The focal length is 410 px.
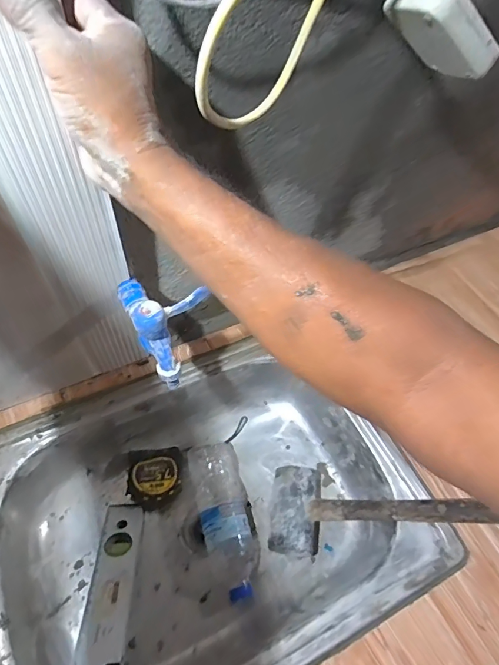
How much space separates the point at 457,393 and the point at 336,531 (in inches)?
18.33

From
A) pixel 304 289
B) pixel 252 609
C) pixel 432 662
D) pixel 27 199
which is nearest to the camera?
pixel 304 289

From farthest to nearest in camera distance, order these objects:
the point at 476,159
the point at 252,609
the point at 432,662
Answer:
1. the point at 476,159
2. the point at 252,609
3. the point at 432,662

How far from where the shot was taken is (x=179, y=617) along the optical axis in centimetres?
55.7

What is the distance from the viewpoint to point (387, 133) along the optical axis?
54.3 cm

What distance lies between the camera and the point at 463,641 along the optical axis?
45.1 cm

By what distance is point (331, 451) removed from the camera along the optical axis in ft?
2.215

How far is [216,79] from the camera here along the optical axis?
0.378 meters

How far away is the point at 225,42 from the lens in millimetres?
357

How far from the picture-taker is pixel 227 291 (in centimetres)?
28.5

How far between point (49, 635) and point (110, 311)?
16.16 inches

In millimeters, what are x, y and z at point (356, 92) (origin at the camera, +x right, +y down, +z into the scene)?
(119, -267, 461)

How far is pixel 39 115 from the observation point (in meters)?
0.293

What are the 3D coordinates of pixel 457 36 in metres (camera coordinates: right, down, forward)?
(0.139, -0.197, 0.276)

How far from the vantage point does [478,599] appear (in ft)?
1.562

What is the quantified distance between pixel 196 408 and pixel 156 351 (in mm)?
260

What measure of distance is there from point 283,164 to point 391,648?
21.85 inches

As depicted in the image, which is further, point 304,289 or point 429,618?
point 429,618

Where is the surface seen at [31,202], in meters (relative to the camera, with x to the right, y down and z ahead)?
(-0.181, -0.108, 0.344)

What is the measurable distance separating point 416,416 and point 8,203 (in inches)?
13.68

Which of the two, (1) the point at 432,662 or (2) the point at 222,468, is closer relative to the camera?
(1) the point at 432,662

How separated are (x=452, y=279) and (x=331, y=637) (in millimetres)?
604
